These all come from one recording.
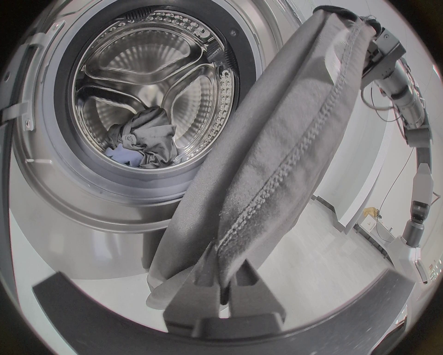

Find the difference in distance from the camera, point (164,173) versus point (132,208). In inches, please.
3.0 inches
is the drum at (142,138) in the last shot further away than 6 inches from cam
yes
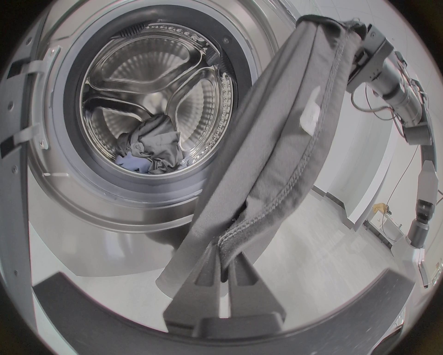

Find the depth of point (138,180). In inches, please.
8.3 inches
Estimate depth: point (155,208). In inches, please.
7.7 inches
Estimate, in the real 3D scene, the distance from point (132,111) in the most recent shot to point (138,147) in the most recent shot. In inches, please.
6.9 inches
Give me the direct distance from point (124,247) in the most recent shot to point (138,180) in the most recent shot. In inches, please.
6.0 inches
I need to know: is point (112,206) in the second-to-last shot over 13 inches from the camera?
no
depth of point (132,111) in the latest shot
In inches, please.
11.8 inches
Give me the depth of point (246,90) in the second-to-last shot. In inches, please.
7.6 inches
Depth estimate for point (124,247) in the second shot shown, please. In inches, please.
7.4 inches
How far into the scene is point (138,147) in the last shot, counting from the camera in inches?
9.5 inches
